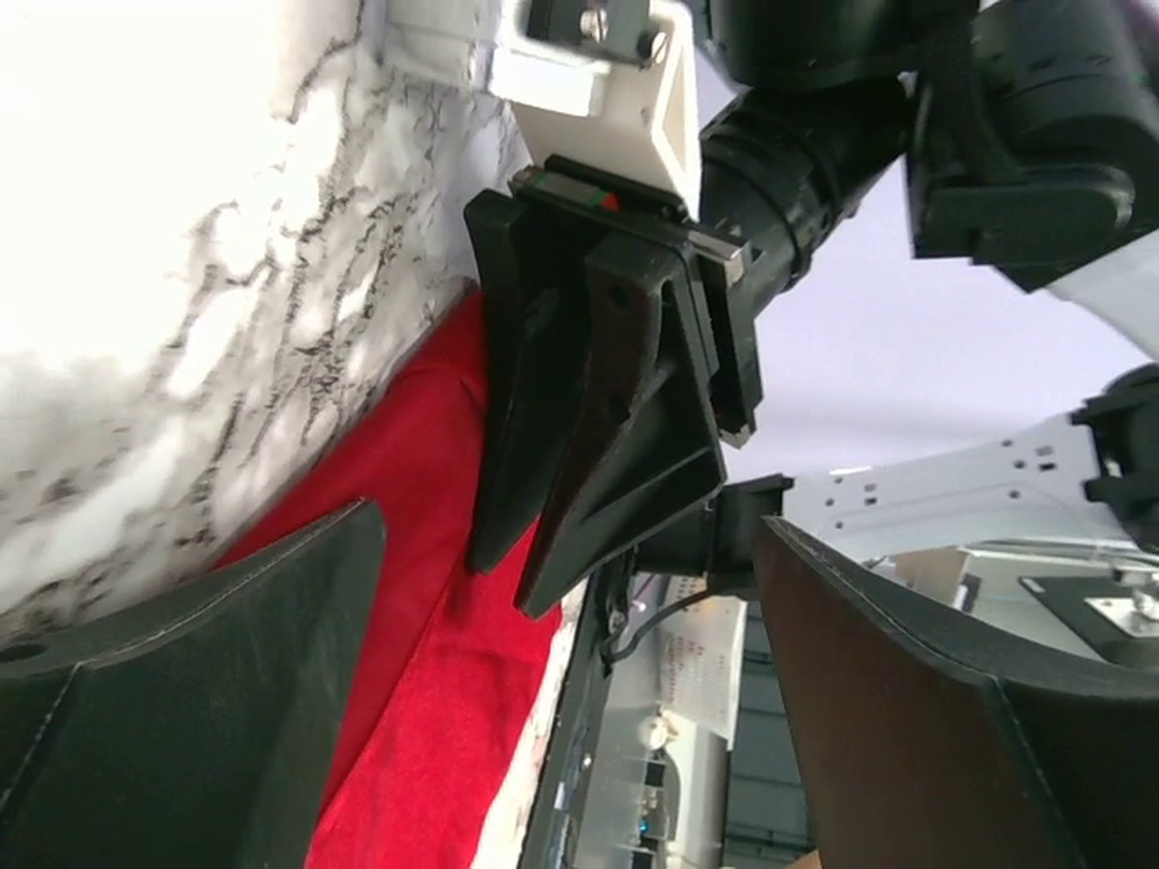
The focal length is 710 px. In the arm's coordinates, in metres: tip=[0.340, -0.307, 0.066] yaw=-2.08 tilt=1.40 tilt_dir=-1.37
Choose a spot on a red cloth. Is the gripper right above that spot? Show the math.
Red cloth: at (453, 661)
Where the gripper would land: (333, 517)
Gap right in the picture ~ 0.062 m
Gap up in the picture ~ -0.066 m
Picture right, in the arm's axes = (cos(yaw), sin(yaw)) = (cos(-2.08), sin(-2.08)) = (-0.487, -0.873)
Picture up, in the arm's axes = (-sin(yaw), cos(yaw)) = (0.873, -0.487)
Move = gap right * picture right + gap up * picture up = 0.062 * (-0.487, -0.873) + (-0.066) * (0.873, -0.487) = (-0.088, -0.022) m
Goal = tip + move = (0.340, -0.307) + (-0.088, -0.022) = (0.252, -0.329) m
Length of the move = sqrt((-0.088)**2 + (-0.022)**2) = 0.091 m
Lined up (within 0.02 m)? 0.091 >= 0.02, so no
